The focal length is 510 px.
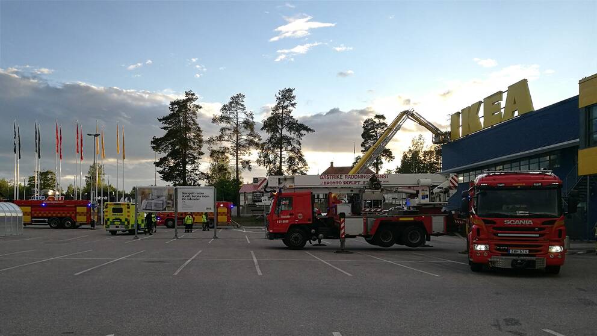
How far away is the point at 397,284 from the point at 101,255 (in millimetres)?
12077

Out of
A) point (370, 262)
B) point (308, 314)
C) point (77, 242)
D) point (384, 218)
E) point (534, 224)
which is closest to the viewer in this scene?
point (308, 314)

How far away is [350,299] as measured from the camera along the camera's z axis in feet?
32.6

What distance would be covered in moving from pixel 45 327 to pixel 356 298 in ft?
18.0

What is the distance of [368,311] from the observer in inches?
344

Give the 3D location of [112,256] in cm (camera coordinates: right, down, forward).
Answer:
(-683, 326, 1869)

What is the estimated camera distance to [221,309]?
879 cm

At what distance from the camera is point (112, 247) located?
23.4m

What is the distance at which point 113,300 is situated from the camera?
9570 millimetres

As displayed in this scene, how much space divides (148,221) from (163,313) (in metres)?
30.1

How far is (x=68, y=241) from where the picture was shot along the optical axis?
91.8ft

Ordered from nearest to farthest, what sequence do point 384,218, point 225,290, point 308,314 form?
point 308,314 → point 225,290 → point 384,218

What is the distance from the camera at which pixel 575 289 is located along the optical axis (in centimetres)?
1155

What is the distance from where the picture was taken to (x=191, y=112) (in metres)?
64.4

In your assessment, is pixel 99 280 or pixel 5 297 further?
pixel 99 280

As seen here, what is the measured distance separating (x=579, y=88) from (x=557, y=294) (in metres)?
16.6

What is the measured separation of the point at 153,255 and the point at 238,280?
27.2 ft

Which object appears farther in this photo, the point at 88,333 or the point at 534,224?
the point at 534,224

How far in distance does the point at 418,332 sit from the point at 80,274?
969 cm

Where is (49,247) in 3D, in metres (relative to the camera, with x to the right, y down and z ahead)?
(-11.60, 3.69, 23.69)

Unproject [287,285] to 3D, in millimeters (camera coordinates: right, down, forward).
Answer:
(-243, 2712, 11711)

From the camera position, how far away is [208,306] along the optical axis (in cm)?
901

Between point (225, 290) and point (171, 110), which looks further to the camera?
point (171, 110)
